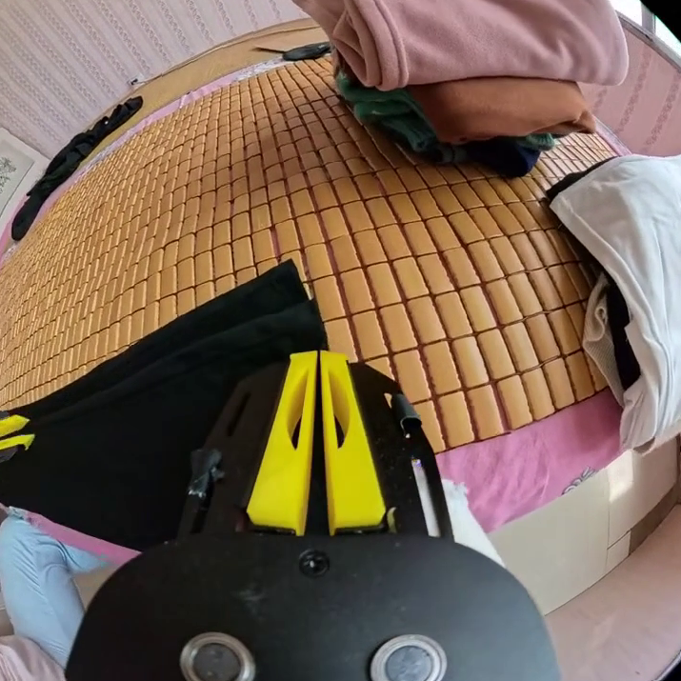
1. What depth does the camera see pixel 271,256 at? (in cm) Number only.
21
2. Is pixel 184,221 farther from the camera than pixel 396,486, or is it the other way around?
pixel 184,221
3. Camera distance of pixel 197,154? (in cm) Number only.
30
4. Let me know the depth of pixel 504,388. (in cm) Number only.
16
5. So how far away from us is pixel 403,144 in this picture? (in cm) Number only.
24
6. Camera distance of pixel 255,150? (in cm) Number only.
27
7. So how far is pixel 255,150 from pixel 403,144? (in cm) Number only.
18
